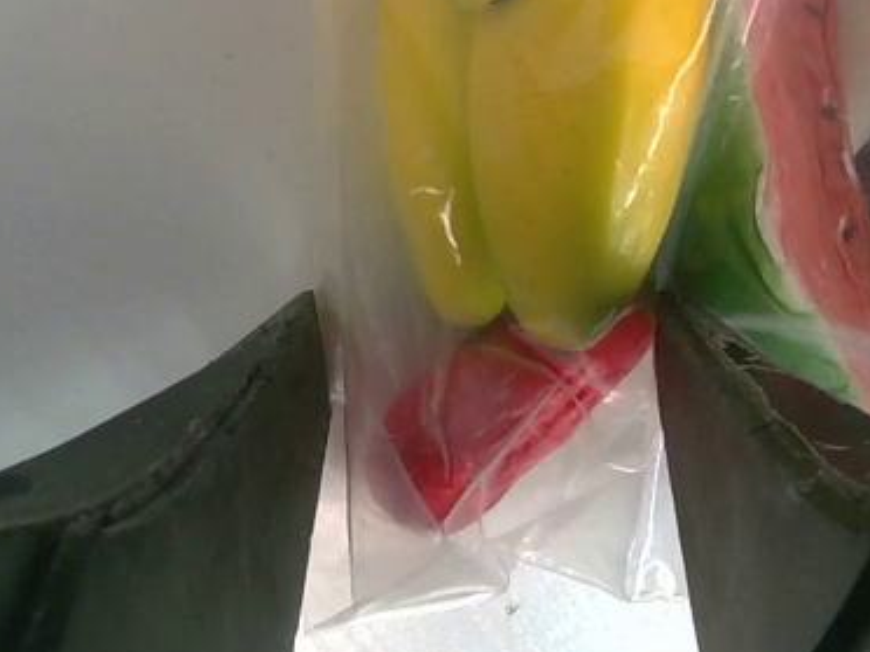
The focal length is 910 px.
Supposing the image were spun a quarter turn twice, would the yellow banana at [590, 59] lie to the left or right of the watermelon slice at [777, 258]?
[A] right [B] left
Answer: A
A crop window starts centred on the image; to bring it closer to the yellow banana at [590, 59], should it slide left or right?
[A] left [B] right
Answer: B
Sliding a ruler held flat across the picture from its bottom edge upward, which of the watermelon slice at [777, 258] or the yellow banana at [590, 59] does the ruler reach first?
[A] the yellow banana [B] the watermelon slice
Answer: B
